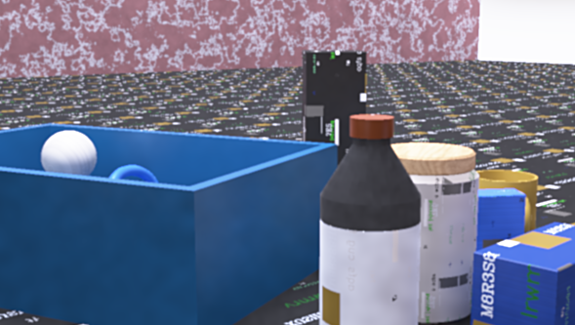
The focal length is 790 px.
(1) Check: the ball at pixel (x=68, y=154) nearer than 100 centimetres to camera?
Solution: Yes
(2) What's the camera depth reading for the box at pixel (x=550, y=293) in cm? No need to be exact. Leave out the unit.
Solution: 54
(3) Estimate the camera's range to the bottle at pixel (x=369, y=260). Report lengths in cm. No need to be exact. Leave out the unit.
Solution: 52
(4) Figure out whether pixel (x=326, y=216) or pixel (x=243, y=180) is nearer the camera.
Solution: pixel (x=326, y=216)
(5) Any idea how far pixel (x=20, y=303) is from the box at pixel (x=550, y=293) in cm? No need to be exact. Leave out the unit.
Solution: 43
(6) Which lies at a shorter distance from the camera: pixel (x=35, y=101) or pixel (x=118, y=237)?
Solution: pixel (x=118, y=237)
